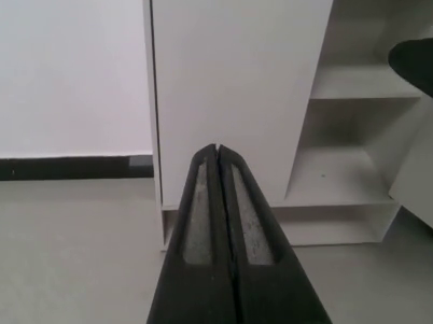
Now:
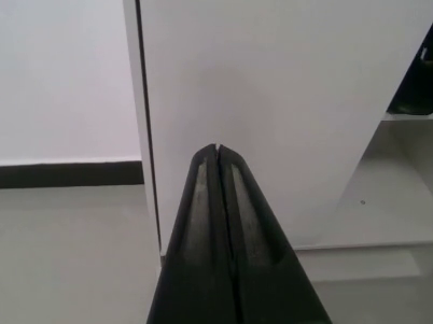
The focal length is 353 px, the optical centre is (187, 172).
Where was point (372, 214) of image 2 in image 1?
[326, 181]
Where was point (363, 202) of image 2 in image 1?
[320, 174]
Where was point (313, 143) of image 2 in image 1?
[268, 105]
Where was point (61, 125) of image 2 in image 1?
[85, 122]
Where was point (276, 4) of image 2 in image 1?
[234, 9]
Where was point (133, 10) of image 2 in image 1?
[153, 12]
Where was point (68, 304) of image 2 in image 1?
[88, 260]
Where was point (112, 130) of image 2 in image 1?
[125, 127]
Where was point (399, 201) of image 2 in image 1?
[347, 173]
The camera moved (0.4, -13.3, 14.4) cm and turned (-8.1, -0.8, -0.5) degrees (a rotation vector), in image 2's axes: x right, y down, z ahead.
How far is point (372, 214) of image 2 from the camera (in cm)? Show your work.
Match in image 1: (326, 181)
Lens distortion: small
Corrected for the turn = (326, 181) rotated by (8.1, 0.8, 0.5) degrees = (333, 132)
Shift in y = 132 - 214 = -82 px
Pixels from centre = 132 - 172 = -40 px
Depth = (focal length * move down - pixels from centre * move ahead) / shift = (353 * (-13.3) - (-40) * 14.4) / (-82) = (-4694.9 - (-576)) / (-82) = -4118.9 / (-82) = 50.2 cm
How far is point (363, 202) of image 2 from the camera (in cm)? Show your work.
Match in image 1: (320, 174)
Lens distortion: small
Corrected for the turn = (320, 174) rotated by (8.1, 0.8, 0.5) degrees = (327, 125)
Shift in y = 125 - 202 = -77 px
Pixels from centre = 125 - 172 = -47 px
Depth = (focal length * move down - pixels from centre * move ahead) / shift = (353 * (-13.3) - (-47) * 14.4) / (-77) = (-4694.9 - (-676.8)) / (-77) = -4018.1 / (-77) = 52.2 cm
